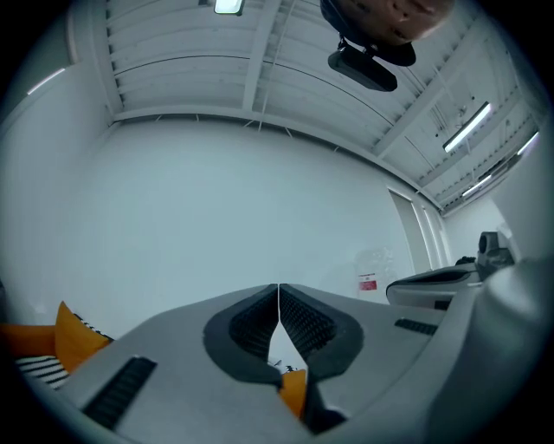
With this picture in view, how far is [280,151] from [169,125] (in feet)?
4.247

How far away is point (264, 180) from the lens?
979mm

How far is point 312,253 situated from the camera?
0.824 m

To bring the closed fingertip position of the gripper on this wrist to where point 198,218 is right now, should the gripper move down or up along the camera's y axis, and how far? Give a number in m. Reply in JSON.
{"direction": "up", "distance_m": 0.080}

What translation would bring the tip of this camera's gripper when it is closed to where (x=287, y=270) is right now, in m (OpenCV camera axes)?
(0.058, 0.231, 0.627)

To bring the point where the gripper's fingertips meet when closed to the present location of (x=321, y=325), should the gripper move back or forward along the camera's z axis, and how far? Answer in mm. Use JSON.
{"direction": "back", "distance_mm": 54}

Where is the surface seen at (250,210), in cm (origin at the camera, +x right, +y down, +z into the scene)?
(-16.9, -7.9, 84.2)

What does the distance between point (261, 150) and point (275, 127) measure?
19.60 inches

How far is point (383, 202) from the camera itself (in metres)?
1.374

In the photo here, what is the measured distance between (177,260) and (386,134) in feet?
8.491

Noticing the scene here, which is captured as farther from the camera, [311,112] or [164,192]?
[311,112]

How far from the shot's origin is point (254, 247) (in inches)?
29.35

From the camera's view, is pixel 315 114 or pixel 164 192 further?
pixel 315 114

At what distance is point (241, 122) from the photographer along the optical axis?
1264 mm

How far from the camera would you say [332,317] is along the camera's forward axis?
5.3 cm

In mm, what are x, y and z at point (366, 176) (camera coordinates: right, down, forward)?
(1201, -614, 1495)

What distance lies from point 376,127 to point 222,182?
79.15 inches

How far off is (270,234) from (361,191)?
1.183 meters

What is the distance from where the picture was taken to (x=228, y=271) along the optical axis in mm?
649

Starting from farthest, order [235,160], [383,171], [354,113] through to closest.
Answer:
[383,171] > [354,113] > [235,160]

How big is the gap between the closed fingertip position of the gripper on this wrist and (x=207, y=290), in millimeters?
657

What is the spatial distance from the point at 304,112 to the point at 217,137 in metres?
0.994

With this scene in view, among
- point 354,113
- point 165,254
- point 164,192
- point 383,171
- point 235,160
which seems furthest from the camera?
point 383,171

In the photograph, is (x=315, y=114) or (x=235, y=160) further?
(x=315, y=114)

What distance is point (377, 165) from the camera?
5.649 feet

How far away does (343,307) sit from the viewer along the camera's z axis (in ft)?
0.197

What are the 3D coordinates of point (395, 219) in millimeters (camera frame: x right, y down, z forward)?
(1476, -33, 1303)
